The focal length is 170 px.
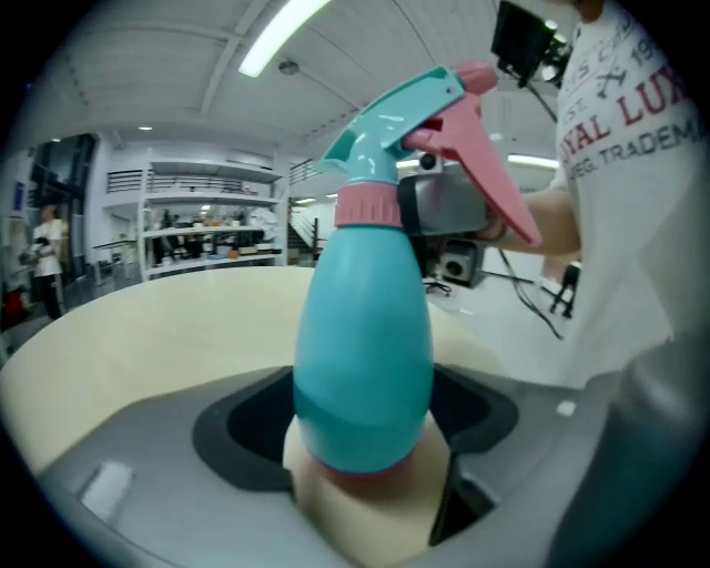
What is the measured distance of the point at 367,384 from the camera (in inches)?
2.14

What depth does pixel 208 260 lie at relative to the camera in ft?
5.63

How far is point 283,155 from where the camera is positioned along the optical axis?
2.49m

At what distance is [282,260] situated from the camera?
2758 millimetres

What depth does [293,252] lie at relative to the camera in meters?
3.61
